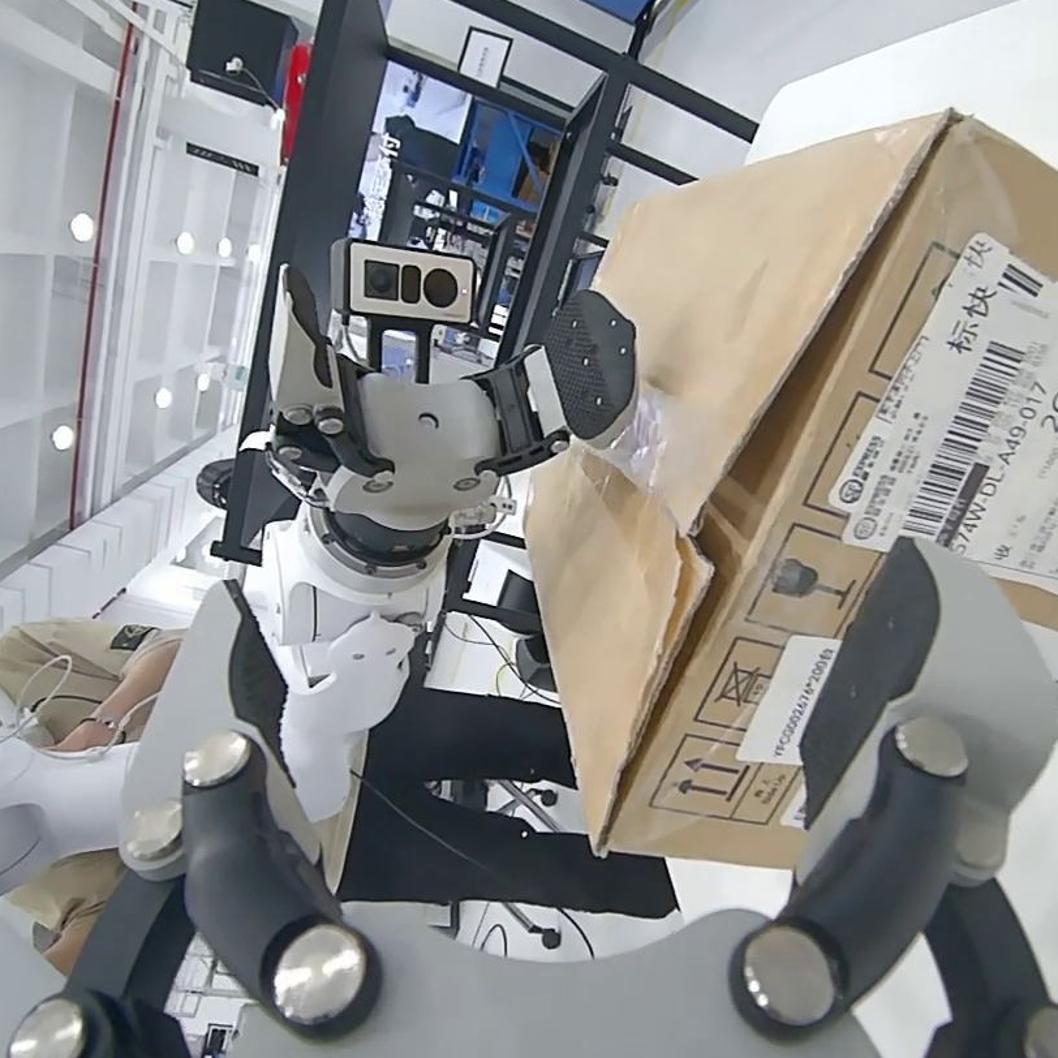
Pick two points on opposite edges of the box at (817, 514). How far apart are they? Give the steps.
Actual size ≈ 24.5 cm
Endpoints: (594, 844), (1052, 170)
Size in pixels = √((1052 − 594)² + (844 − 170)²) = 815 px
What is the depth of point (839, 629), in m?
0.20
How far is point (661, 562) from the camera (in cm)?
21.7
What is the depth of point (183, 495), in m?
5.36
